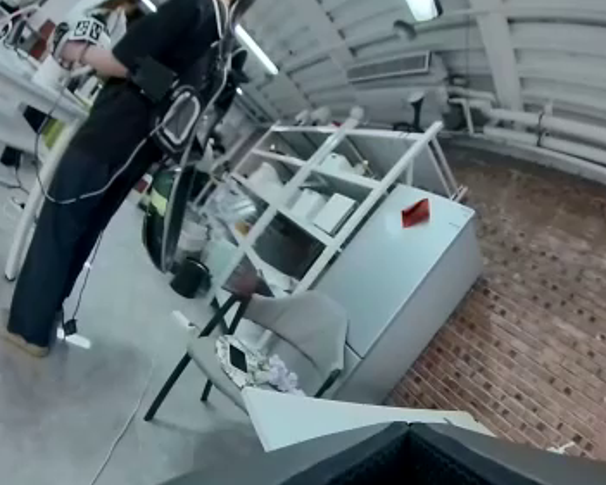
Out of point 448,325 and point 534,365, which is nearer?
point 534,365

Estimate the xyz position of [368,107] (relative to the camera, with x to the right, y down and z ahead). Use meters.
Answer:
(0.730, -1.762, 3.232)

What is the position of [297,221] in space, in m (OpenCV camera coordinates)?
(-0.039, -0.149, 1.970)

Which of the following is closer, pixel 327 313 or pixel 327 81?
pixel 327 313

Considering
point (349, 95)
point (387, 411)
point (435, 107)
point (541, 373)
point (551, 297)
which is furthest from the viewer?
point (349, 95)

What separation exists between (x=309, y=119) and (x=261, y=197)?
5.015ft

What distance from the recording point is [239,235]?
103.82 inches

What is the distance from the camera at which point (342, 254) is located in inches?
59.11

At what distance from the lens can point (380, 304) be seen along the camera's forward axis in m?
1.144

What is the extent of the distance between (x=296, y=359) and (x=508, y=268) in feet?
4.724

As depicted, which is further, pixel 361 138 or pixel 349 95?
pixel 349 95

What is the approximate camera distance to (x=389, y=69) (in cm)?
242.0

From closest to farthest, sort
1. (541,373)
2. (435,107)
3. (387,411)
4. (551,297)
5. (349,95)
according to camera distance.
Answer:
(387,411), (541,373), (551,297), (435,107), (349,95)

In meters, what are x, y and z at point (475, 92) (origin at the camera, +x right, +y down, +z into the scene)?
(1.351, -1.406, 1.840)

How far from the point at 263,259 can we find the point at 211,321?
1.249m

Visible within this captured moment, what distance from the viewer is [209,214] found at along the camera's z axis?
11.749 ft

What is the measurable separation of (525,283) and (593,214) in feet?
2.452

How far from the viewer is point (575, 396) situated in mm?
663

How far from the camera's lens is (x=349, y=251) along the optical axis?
58.07 inches

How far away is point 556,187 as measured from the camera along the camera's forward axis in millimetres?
1338

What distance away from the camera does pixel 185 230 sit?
2546mm

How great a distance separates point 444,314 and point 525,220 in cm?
96.2

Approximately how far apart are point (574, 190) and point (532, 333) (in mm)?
1184
